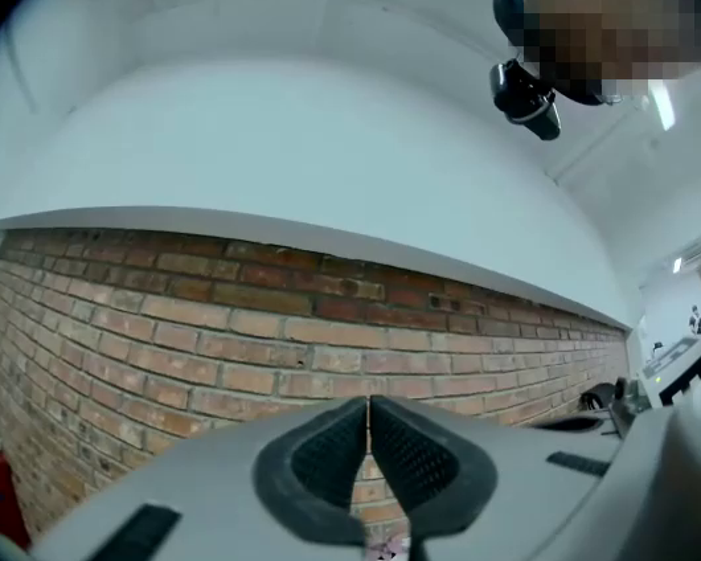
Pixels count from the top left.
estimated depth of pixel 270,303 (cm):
42.5
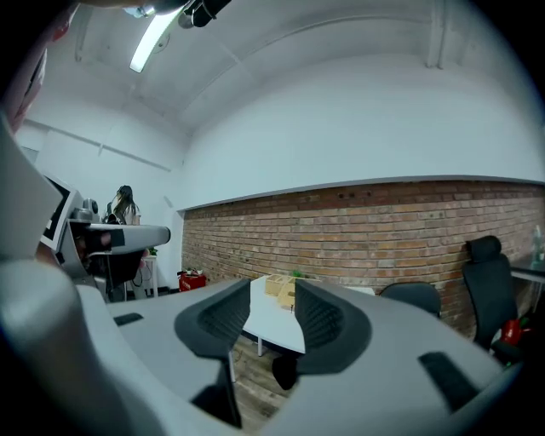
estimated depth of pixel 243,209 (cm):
126.3
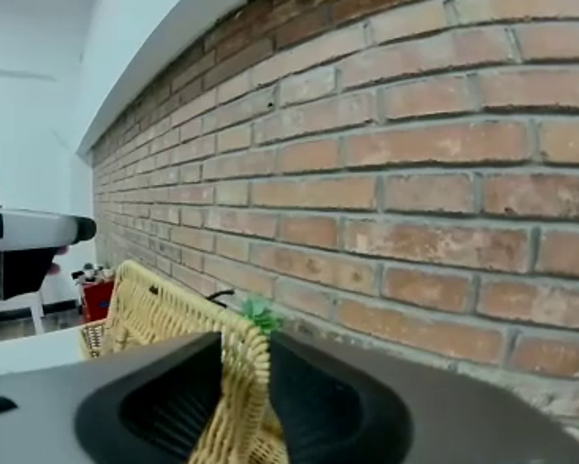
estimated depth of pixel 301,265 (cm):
39.7
